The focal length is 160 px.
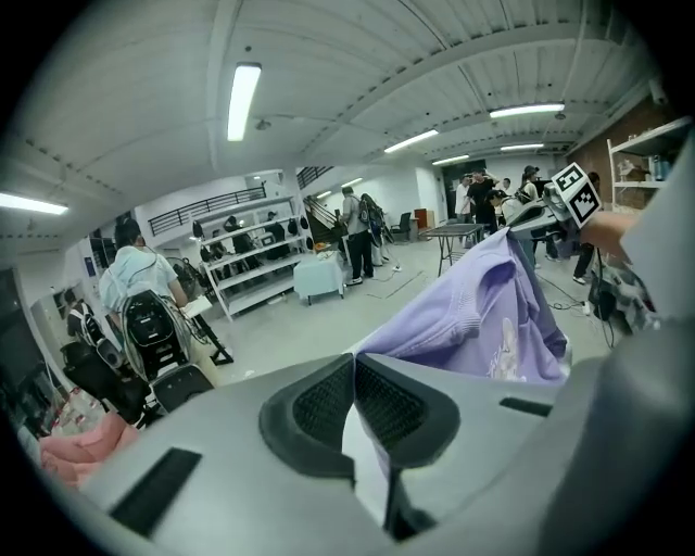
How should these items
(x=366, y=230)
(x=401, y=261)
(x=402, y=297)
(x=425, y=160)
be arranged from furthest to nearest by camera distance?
1. (x=425, y=160)
2. (x=401, y=261)
3. (x=366, y=230)
4. (x=402, y=297)

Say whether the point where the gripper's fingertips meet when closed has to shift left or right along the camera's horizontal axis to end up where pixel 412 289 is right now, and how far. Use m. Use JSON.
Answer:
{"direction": "right", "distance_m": 0.909}

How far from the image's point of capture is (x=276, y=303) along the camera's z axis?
280.9 centimetres

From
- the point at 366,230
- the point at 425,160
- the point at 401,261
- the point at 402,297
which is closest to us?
the point at 402,297

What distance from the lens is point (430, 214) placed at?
4.889 metres

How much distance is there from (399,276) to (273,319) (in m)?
2.214

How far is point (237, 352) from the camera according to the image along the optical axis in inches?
67.66

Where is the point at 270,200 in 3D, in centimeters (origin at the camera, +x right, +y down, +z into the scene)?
(-144.0, -134.0, 266.5)

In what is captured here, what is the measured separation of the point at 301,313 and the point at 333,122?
3.030 m

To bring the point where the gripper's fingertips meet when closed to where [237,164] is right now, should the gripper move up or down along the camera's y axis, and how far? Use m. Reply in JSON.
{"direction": "up", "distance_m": 2.286}

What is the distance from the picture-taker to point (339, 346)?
1609 millimetres

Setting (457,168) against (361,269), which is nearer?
(361,269)

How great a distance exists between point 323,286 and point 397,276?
134.7 cm

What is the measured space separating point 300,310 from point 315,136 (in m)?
3.224

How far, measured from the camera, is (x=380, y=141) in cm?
326.7

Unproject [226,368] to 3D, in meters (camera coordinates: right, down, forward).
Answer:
(-1.422, 1.092, 1.462)

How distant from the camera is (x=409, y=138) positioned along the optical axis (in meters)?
2.501

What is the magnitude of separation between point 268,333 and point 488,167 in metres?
7.611

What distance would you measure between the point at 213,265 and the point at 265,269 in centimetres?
90.2

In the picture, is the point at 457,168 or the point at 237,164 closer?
the point at 237,164

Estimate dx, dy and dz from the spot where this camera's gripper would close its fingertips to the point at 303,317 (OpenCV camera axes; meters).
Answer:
(-0.672, 0.570, 2.130)

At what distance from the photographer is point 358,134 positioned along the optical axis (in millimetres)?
2752

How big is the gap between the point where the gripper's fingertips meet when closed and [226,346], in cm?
261.3

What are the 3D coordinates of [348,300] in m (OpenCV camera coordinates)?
(-0.033, 0.399, 2.448)

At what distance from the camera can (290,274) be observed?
11.820 ft

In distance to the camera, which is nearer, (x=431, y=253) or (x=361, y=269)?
(x=361, y=269)

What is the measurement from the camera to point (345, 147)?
3292 mm
